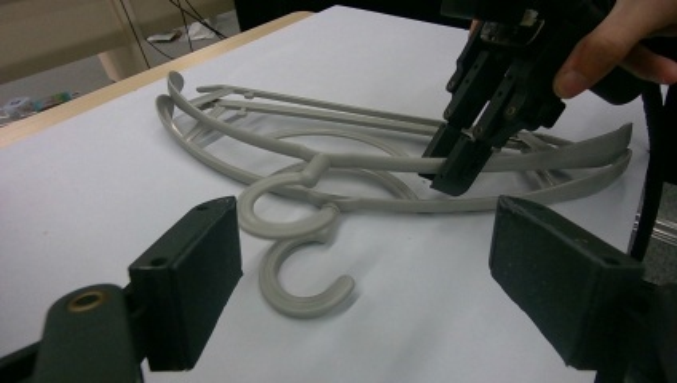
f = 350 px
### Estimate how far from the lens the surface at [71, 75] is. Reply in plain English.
The surface at [71, 75] appears at a camera distance of 191.1 centimetres.

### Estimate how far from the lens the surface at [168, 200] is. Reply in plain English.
The surface at [168, 200] appears at a camera distance of 27.8 centimetres.

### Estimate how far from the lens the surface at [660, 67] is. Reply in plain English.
The surface at [660, 67] appears at a camera distance of 20.1 centimetres.

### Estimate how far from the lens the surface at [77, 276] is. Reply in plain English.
The surface at [77, 276] appears at a camera distance of 22.8 centimetres.

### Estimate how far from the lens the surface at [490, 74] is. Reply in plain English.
The surface at [490, 74] appears at a camera distance of 22.9 centimetres.

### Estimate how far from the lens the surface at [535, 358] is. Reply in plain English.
The surface at [535, 358] appears at a camera distance of 18.2 centimetres.

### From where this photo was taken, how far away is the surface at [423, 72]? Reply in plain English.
Along the camera's viewing axis, the surface at [423, 72] is 42.7 centimetres out.

